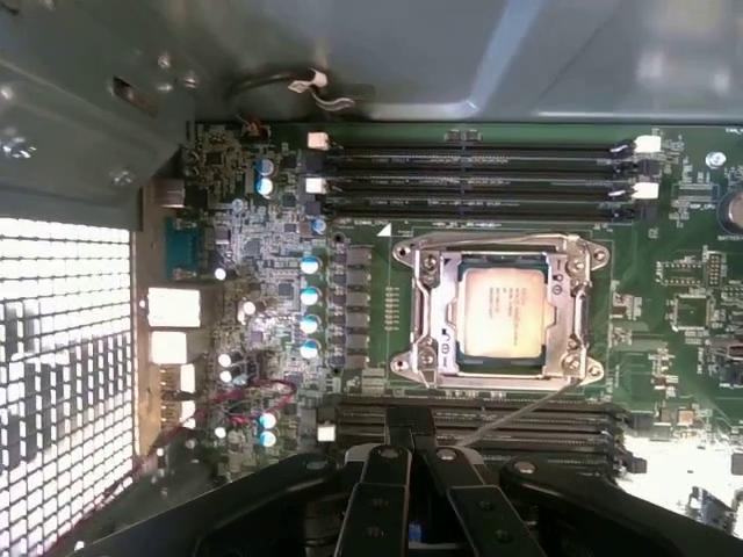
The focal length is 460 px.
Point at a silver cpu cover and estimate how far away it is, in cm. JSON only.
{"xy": [502, 298], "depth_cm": 21.4}
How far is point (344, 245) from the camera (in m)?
0.22
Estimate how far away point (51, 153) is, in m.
0.12
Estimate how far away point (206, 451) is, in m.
0.23
